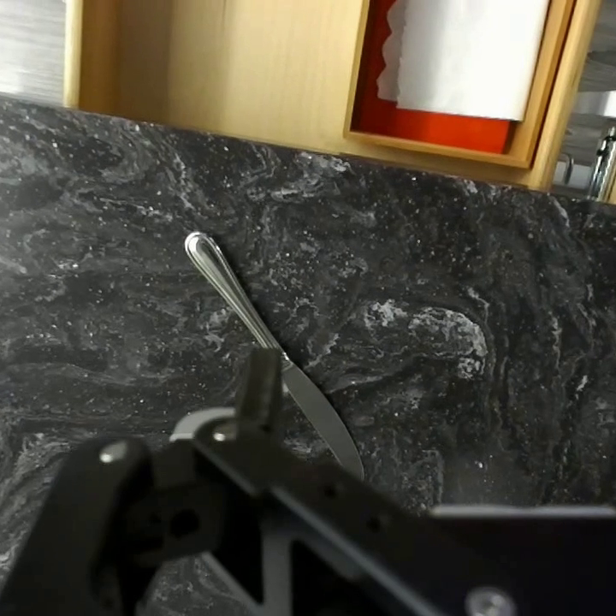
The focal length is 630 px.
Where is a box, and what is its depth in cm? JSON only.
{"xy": [434, 145], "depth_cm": 51.0}
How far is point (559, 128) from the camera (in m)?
0.474
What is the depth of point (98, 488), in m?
0.097
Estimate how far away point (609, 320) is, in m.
0.445
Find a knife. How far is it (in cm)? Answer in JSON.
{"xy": [239, 299], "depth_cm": 43.7}
